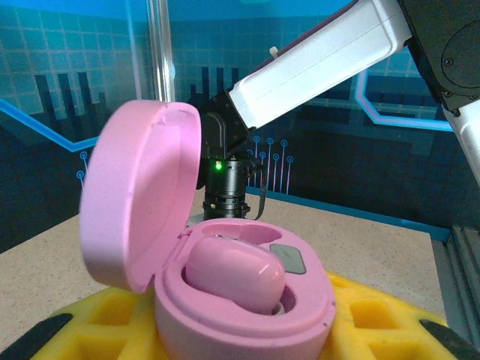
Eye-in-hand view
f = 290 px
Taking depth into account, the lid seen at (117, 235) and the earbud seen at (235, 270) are 2.5 cm apart.
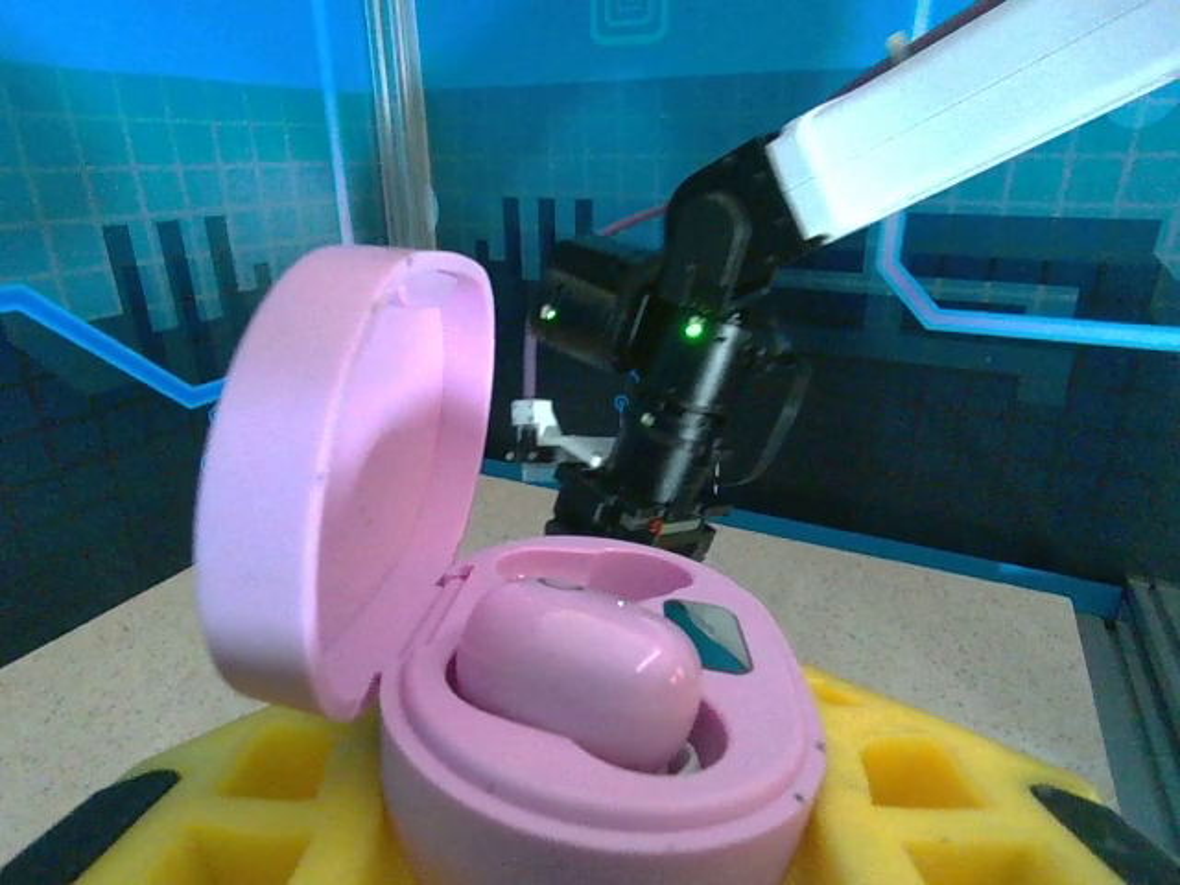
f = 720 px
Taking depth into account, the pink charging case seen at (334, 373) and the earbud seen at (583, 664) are 2.9 cm apart.
